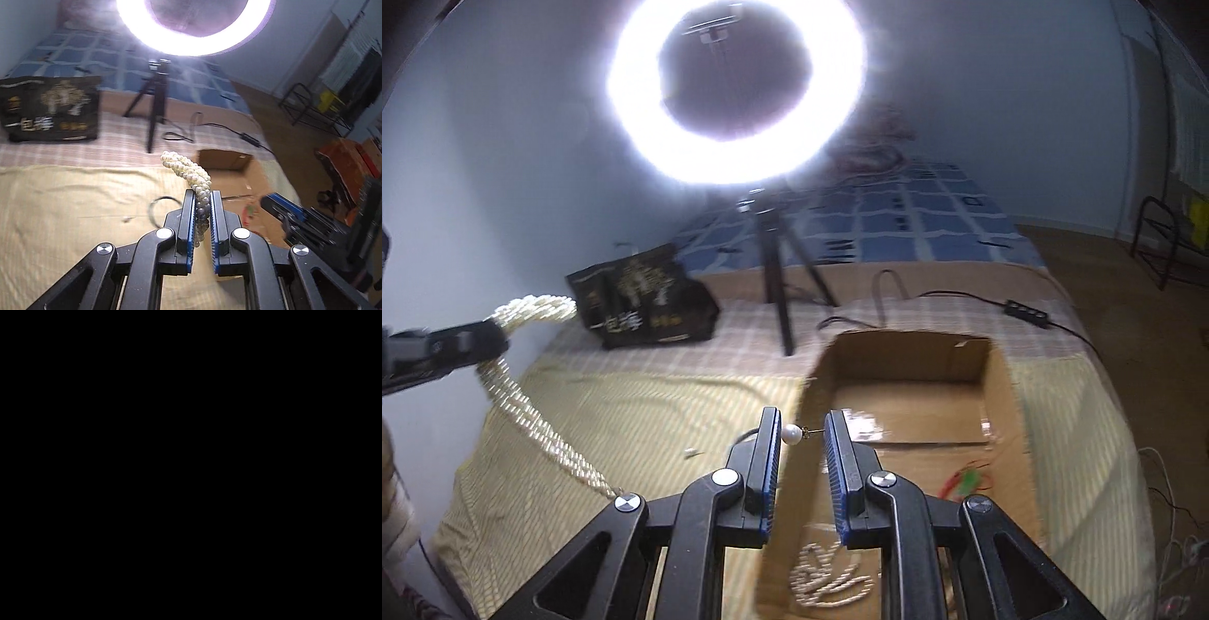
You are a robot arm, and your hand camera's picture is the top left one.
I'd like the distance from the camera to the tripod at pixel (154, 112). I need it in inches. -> Depth: 15.6 inches.
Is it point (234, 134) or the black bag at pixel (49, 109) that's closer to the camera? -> It's the black bag at pixel (49, 109).
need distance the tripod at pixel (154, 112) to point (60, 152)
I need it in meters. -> Roughly 0.218 meters in a straight line.
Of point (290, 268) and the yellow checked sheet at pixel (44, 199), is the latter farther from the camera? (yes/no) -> yes
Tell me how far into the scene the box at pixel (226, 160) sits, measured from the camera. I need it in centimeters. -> 44.8 centimeters.
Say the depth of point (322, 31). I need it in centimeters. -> The depth is 142.6 centimeters.
